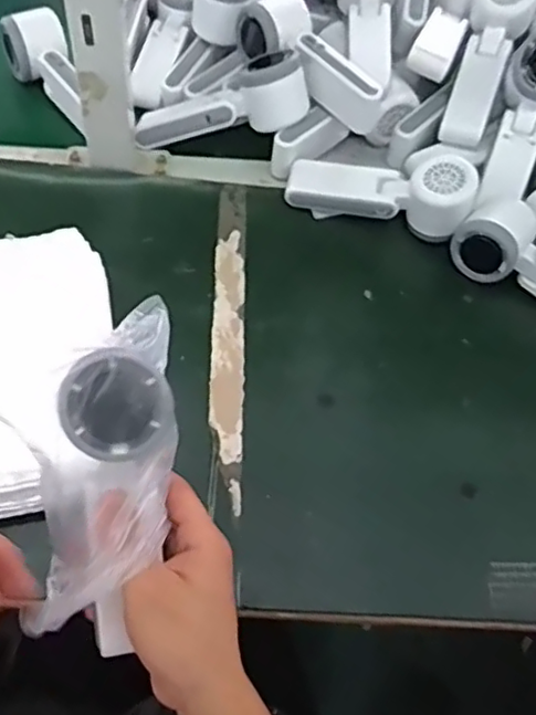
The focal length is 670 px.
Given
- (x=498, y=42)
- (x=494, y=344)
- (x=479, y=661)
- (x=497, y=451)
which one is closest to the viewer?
(x=497, y=451)

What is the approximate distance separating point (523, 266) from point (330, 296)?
0.556 feet

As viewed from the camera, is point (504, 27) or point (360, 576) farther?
point (504, 27)

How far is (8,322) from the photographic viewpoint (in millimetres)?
521

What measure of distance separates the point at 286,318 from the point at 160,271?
0.12 meters

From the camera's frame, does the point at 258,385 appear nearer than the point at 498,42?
Yes

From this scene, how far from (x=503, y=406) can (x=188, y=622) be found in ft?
1.16

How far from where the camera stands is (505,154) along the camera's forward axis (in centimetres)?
66.2

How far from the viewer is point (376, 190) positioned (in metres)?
0.65

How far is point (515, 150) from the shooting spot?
660 millimetres

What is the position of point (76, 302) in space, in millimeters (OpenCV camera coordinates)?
(-155, -44, 543)

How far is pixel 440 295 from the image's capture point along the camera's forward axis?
24.69 inches

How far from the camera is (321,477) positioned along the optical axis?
51.9cm

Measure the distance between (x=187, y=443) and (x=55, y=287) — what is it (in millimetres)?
166

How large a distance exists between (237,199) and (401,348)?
213 mm

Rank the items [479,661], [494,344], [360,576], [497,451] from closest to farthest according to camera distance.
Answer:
1. [360,576]
2. [497,451]
3. [494,344]
4. [479,661]

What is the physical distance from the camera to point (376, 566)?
489 millimetres

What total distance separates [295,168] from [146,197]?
0.465 feet

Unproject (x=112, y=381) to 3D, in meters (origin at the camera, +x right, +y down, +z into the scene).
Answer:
(-0.078, 0.012, 0.332)

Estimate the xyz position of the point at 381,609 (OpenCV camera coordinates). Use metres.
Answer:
(0.082, 0.182, 0.471)

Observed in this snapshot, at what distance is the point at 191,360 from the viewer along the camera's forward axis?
0.56 metres

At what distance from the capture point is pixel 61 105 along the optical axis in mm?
712

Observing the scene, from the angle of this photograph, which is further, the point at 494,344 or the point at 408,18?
the point at 408,18
